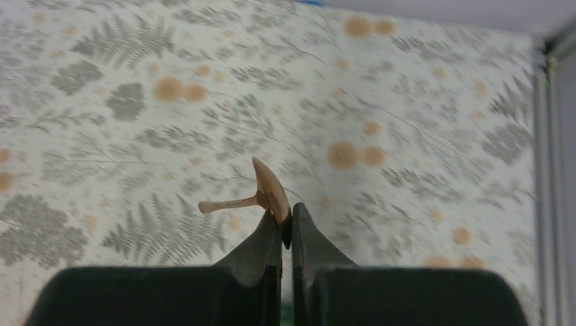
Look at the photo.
| depth reading for the spot at (324, 175) (inches) | 16.3 |
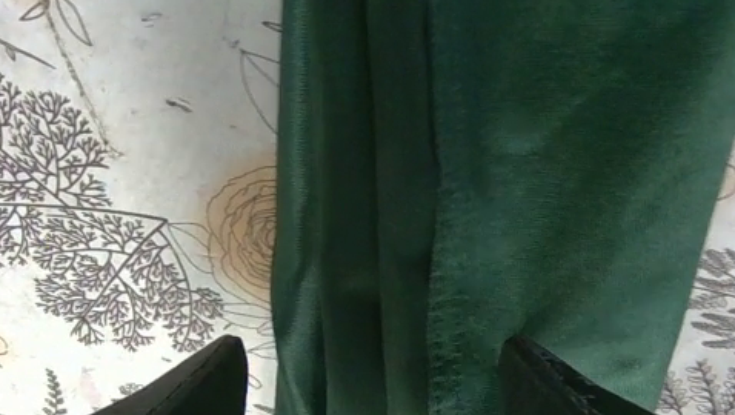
| depth reading for the spot at (509, 186) (inches) | 5.2 |
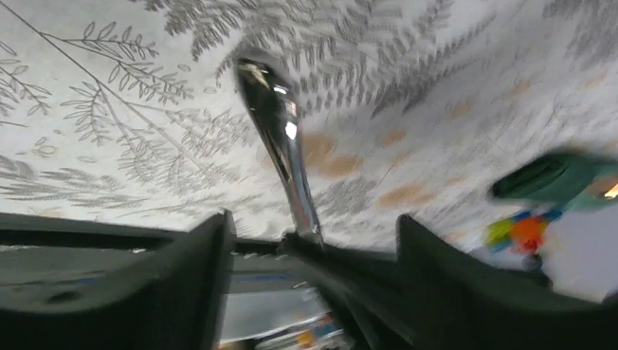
| depth reading for the spot at (403, 197) (inches) | 14.2 |
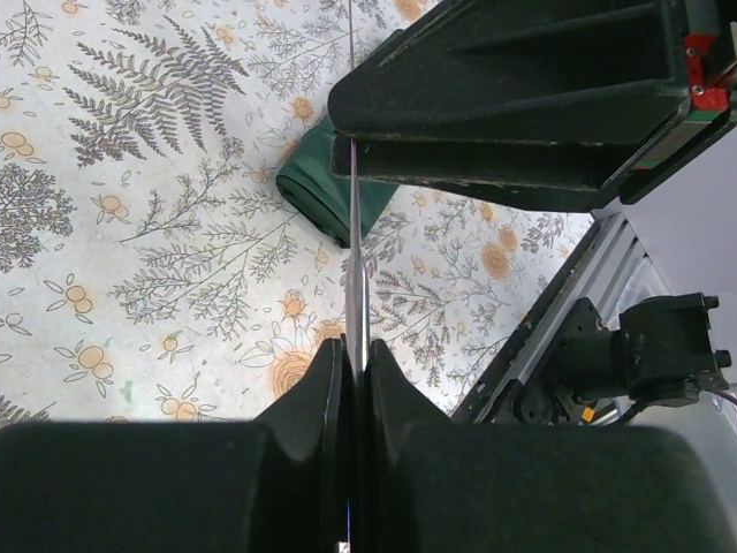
| depth reading for the spot at (532, 149) (inches) | 5.7 |
